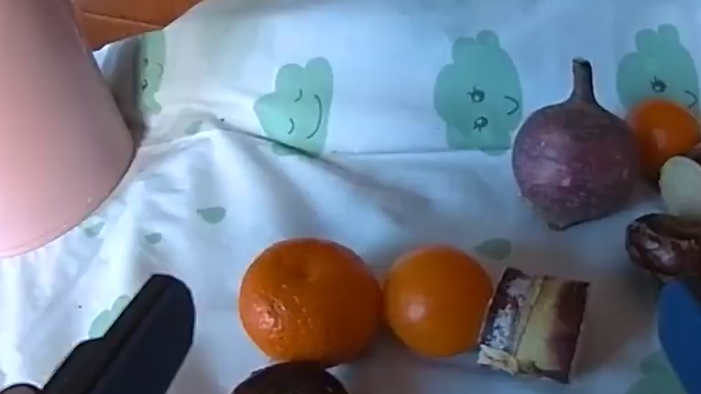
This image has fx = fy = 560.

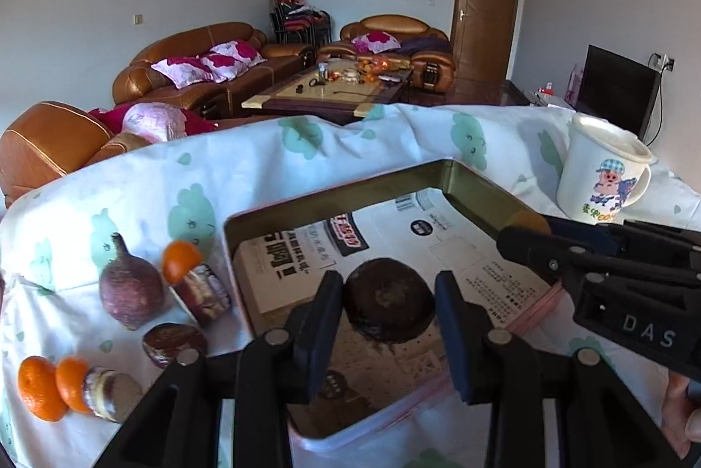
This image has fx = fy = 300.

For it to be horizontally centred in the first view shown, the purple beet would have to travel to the left.
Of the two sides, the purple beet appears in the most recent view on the left.
